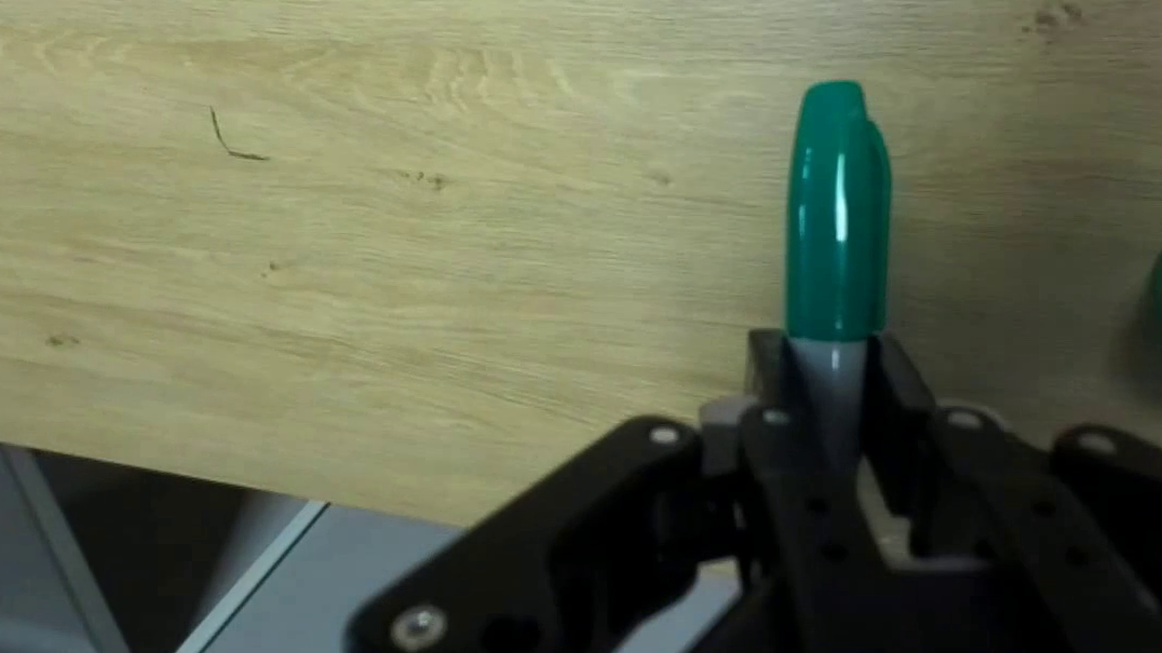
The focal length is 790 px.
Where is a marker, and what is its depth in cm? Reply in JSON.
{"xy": [836, 218], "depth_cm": 15.2}
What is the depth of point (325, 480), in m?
0.56
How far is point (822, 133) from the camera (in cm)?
15.4
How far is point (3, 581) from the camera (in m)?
0.76
